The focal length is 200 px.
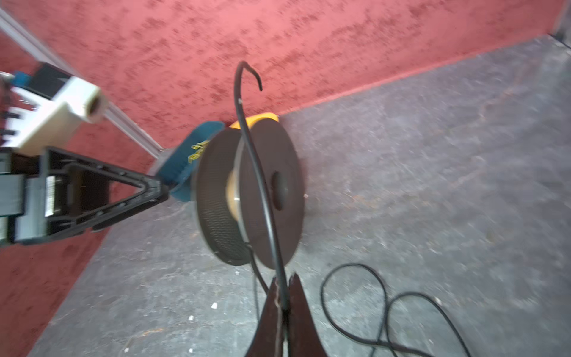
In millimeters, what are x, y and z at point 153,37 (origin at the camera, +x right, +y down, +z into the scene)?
(-334, -328, 519)

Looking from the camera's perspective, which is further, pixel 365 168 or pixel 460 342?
pixel 365 168

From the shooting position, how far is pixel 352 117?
0.463m

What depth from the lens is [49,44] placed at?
0.586 metres

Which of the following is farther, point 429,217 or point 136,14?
point 136,14

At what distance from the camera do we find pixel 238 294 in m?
0.335

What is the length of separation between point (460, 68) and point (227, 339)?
634 mm

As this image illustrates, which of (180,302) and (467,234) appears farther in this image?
(180,302)

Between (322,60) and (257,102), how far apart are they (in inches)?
8.78

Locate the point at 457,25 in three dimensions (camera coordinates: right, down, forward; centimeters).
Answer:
(35.6, -28.1, 40.7)

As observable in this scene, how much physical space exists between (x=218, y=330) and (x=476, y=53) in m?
0.691

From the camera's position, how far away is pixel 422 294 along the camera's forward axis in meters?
0.240

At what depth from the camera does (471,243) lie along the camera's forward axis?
0.249 metres

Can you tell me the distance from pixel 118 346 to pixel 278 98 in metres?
0.630

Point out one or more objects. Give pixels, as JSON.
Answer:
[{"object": "cable", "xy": [261, 180]}]

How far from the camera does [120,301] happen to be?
0.433m

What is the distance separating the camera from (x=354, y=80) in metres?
0.522

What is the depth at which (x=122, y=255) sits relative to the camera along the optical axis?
523 mm
